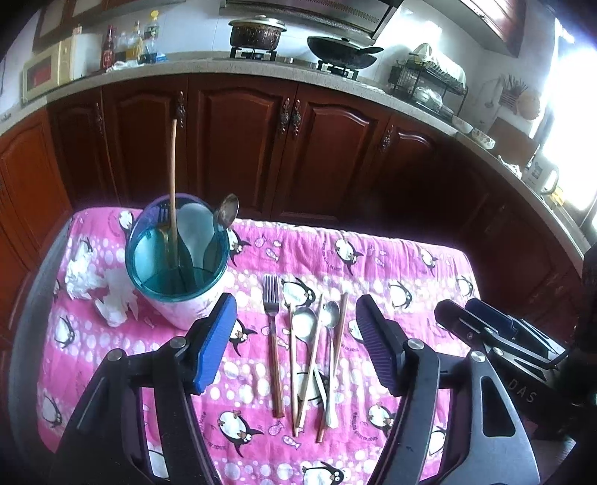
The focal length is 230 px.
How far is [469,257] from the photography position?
0.791 m

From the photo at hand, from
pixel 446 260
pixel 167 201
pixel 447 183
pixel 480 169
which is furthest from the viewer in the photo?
pixel 447 183

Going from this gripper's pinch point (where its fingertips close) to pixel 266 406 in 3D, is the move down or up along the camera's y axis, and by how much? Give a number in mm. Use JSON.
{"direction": "down", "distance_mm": 164}

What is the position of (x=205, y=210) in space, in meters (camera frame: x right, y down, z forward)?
(-0.103, -0.039, 0.249)

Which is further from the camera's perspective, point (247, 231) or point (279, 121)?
point (279, 121)

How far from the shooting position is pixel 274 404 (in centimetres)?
23.3

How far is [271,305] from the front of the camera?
0.334 meters

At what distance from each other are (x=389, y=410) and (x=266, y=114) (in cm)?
91.5

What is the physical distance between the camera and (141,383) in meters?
0.060

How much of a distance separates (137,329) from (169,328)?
5.1 centimetres

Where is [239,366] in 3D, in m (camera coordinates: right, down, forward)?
(-0.072, 0.157, 0.260)

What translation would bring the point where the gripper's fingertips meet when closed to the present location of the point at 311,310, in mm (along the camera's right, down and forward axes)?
(24, 64, 204)

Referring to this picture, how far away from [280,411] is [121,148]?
1.077 meters

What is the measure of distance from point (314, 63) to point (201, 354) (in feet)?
4.097

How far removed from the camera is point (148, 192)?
91.2cm

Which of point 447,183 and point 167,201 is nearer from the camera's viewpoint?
point 167,201

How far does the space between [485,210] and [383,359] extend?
100.1 cm

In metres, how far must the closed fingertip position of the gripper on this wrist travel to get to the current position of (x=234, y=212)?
0.137

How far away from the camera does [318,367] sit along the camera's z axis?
280 mm

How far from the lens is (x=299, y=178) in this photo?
984mm

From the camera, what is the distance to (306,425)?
8.62 inches

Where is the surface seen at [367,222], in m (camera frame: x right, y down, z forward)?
(0.394, -0.121, 1.216)

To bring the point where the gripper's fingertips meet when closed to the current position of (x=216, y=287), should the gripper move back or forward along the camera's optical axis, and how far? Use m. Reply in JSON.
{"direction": "forward", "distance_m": 0.095}

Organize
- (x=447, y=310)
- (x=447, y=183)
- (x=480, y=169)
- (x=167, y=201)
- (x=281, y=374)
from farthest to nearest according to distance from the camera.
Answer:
(x=447, y=183)
(x=480, y=169)
(x=281, y=374)
(x=167, y=201)
(x=447, y=310)

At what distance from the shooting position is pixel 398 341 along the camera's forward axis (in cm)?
8.1

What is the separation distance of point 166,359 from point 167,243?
220 millimetres

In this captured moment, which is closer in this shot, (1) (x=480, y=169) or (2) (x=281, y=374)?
(2) (x=281, y=374)
